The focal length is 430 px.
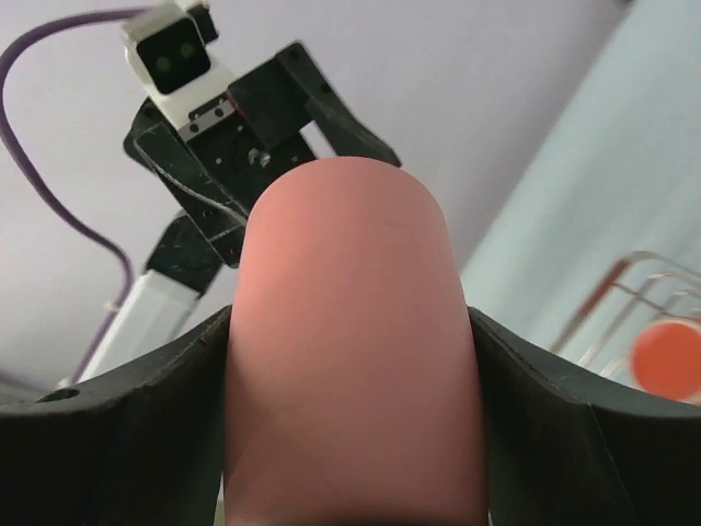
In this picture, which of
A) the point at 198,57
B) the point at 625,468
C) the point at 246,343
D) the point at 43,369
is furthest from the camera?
the point at 43,369

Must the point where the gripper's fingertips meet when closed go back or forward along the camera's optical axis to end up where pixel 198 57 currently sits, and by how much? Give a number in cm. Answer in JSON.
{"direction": "forward", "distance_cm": 13.5}

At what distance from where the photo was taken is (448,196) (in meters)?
0.743

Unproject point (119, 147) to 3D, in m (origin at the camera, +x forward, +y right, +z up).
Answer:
(0.600, -0.333, 0.168)

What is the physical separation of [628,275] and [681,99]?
0.219 metres

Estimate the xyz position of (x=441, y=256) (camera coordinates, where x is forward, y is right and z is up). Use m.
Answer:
(0.137, 0.027, 0.003)

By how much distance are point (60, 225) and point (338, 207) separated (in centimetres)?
65.5

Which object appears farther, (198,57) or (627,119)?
(627,119)

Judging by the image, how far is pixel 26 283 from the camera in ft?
2.140

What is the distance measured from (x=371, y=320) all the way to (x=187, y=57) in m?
0.257

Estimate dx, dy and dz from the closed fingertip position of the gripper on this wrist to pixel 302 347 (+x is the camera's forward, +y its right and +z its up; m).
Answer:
(-0.044, -0.012, -0.003)

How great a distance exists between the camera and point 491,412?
4.41 inches

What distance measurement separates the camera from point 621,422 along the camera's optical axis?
57 millimetres

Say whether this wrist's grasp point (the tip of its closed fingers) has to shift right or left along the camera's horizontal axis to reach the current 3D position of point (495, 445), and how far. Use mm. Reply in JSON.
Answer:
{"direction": "right", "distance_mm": 37}

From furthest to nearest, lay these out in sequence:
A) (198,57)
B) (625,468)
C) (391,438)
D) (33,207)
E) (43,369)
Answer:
(43,369), (33,207), (198,57), (391,438), (625,468)

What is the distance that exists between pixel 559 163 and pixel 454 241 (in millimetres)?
222

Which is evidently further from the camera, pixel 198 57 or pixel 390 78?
pixel 390 78

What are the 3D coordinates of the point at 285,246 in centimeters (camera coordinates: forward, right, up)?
(13.0, -2.1, 0.6)

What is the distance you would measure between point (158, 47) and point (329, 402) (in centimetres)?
26.6

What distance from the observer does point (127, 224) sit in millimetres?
642

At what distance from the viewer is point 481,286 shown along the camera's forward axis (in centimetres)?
67.2

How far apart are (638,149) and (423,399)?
21.58 inches

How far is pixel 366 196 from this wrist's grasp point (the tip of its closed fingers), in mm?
41

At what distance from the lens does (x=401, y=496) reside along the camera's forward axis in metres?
0.090

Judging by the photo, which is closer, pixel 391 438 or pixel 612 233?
pixel 391 438

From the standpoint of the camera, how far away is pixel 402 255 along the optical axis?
4.87 inches

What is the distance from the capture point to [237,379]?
0.111 m
